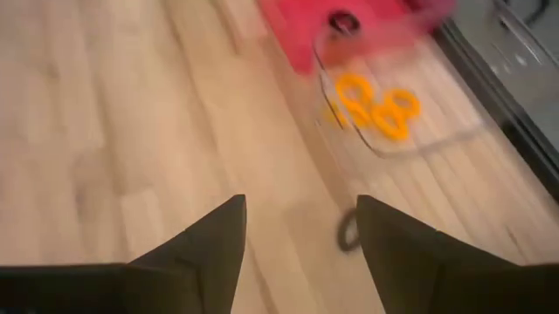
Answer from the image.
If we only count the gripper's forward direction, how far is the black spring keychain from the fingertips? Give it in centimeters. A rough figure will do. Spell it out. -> Nineteen centimetres.
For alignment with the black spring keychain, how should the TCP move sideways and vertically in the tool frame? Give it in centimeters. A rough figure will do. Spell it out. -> Eight centimetres right and fifteen centimetres down.
